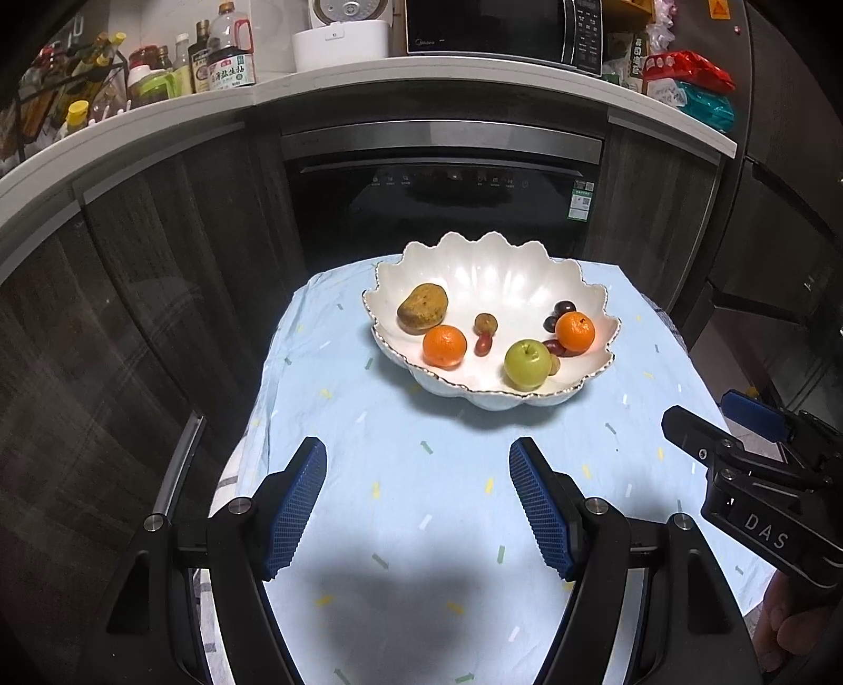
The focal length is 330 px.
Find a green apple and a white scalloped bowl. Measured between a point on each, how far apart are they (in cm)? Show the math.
Green apple: pixel (528, 358), depth ≈ 29.9 cm
White scalloped bowl: pixel (501, 279), depth ≈ 43.3 cm
Offset in the image plane ≈ 10.9 cm
Depth offset = 43.3 − 29.9 = 13.4 cm
Distance = √(offset in the image plane² + depth offset²) = √(10.9² + 13.4²) = 17.3 cm
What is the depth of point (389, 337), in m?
0.33
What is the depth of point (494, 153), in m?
0.47
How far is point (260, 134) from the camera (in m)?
0.44
